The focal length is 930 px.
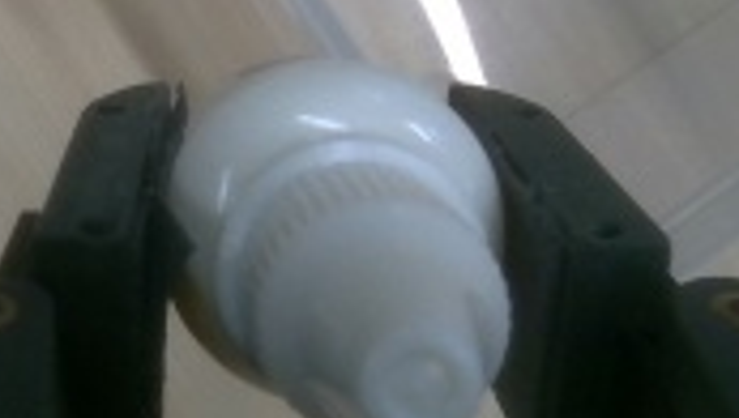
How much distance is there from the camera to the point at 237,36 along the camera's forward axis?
0.835 feet

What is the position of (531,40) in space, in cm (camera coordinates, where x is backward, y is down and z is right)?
(-27.2, -4.9, 4.6)

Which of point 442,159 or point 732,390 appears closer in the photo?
point 732,390

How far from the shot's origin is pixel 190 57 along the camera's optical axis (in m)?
0.253

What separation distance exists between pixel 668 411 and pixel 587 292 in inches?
0.40

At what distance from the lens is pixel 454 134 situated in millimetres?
90

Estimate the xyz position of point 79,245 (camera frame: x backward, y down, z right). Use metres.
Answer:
(-0.072, 0.003, -0.023)

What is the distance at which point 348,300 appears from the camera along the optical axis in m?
0.070

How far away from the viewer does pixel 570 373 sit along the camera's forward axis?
81 mm

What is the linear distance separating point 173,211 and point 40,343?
0.97 inches

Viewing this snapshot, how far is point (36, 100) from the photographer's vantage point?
0.245 m

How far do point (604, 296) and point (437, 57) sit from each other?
0.639 feet

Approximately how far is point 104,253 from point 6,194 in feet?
0.628

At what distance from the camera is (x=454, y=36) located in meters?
0.267

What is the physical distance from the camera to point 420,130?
8.8cm

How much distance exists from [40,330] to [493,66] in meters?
0.219

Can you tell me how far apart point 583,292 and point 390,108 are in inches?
0.93

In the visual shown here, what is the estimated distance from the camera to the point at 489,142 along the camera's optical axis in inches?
3.80

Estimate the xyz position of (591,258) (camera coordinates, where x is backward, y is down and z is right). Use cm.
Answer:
(-7.8, 0.4, 1.7)
